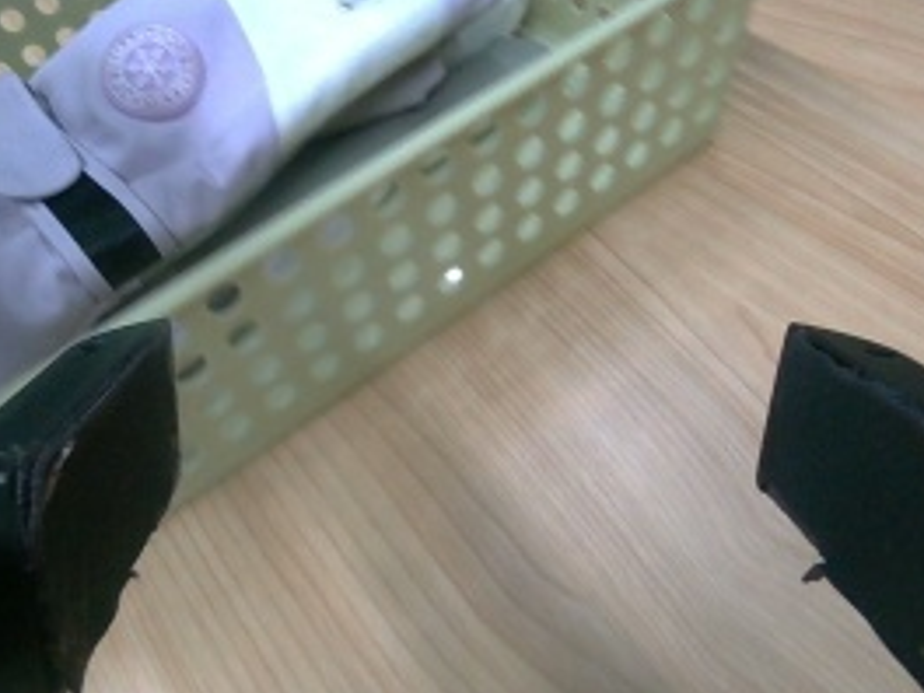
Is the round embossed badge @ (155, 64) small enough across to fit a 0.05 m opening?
Yep
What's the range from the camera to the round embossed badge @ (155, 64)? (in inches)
Looks like 8.3 in.
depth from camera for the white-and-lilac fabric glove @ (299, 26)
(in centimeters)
It's 22.4 cm away.
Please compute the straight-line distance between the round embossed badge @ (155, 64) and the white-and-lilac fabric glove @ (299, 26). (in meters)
Roughly 0.044 m.
